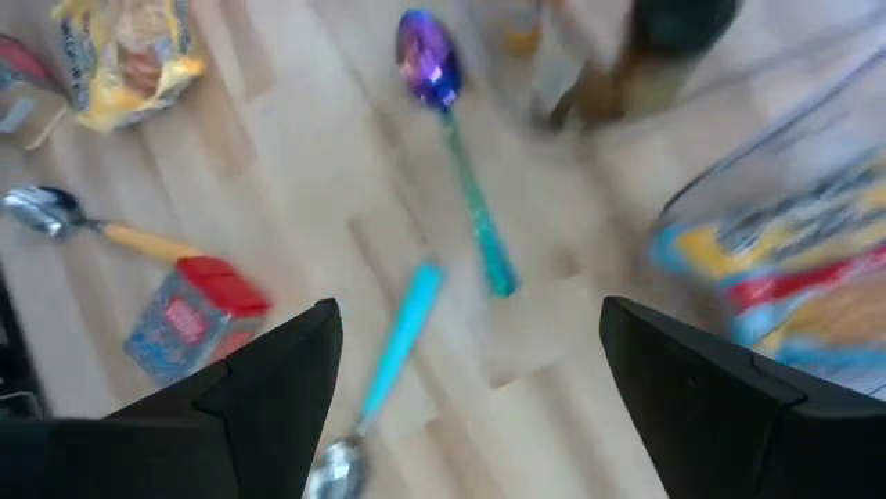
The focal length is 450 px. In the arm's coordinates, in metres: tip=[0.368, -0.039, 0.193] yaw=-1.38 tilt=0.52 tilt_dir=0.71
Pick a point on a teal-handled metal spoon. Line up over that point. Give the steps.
Teal-handled metal spoon: at (425, 49)
Spot straight below the gripper: (540, 300)
Offset right in the picture: about -0.070 m
Offset up in the picture: about 0.166 m
Picture right, in the arm's axes = (cos(yaw), sin(yaw)) = (cos(-1.38), sin(-1.38)) = (0.190, -0.982)
Picture up, in the arm's axes = (-sin(yaw), cos(yaw)) = (0.982, 0.190)
Move = offset right * picture right + offset up * picture up = -0.070 * (0.190, -0.982) + 0.166 * (0.982, 0.190) = (0.150, 0.100) m
Goal = tip + move = (0.368, -0.039) + (0.150, 0.100) = (0.518, 0.061) m
Length of the move = sqrt(0.150^2 + 0.100^2) = 0.180 m
Lined up before moving (within 0.02 m)? 0.180 >= 0.02, so no
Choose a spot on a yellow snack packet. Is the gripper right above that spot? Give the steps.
Yellow snack packet: at (130, 50)
Spot straight below the gripper: (540, 300)
Offset right in the picture: about -0.295 m
Offset up in the picture: about 0.185 m
Picture right, in the arm's axes = (cos(yaw), sin(yaw)) = (cos(-1.38), sin(-1.38)) = (0.190, -0.982)
Picture up, in the arm's axes = (-sin(yaw), cos(yaw)) = (0.982, 0.190)
Move = offset right * picture right + offset up * picture up = -0.295 * (0.190, -0.982) + 0.185 * (0.982, 0.190) = (0.126, 0.325) m
Goal = tip + move = (0.368, -0.039) + (0.126, 0.325) = (0.494, 0.286) m
Length of the move = sqrt(0.126^2 + 0.325^2) = 0.349 m
Lined up (within 0.02 m)? 0.349 >= 0.02, so no
